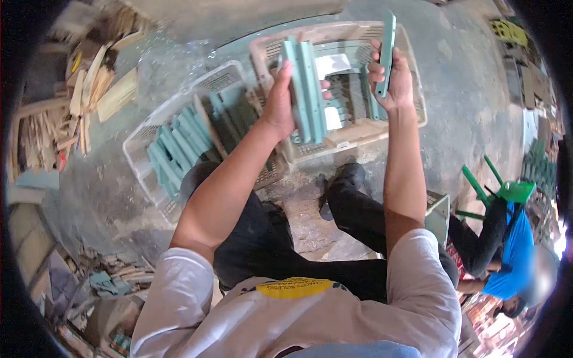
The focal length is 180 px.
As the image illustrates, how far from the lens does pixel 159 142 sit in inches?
18.76

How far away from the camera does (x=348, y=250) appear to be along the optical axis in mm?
886

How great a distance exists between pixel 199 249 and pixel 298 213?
0.52 meters

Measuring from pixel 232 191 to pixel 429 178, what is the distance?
90.6 cm

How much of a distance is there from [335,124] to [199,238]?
19.28 inches

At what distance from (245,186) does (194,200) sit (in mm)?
91

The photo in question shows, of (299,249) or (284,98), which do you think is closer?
(284,98)

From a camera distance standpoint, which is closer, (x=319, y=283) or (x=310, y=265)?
(x=319, y=283)

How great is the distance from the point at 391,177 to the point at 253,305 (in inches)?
12.71

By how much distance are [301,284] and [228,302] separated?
11.3 centimetres

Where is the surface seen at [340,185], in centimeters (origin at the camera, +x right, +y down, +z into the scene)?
(17.3, 1.2, 61.3)

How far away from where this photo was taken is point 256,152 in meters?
0.30

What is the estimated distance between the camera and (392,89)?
0.28 meters

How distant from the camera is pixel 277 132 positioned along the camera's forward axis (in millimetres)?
316

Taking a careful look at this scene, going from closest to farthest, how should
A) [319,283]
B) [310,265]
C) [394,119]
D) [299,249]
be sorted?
[319,283] < [394,119] < [310,265] < [299,249]

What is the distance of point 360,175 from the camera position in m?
0.68

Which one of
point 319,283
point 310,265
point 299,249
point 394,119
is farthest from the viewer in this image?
point 299,249

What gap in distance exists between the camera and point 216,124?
0.51 m

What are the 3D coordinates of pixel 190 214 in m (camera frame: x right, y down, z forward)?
(-0.153, 0.049, 0.254)

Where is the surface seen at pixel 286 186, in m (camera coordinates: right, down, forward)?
(-0.010, 0.015, 0.696)

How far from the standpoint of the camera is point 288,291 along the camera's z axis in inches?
9.09

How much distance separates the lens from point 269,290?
23.1 cm

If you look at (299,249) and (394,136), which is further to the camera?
(299,249)
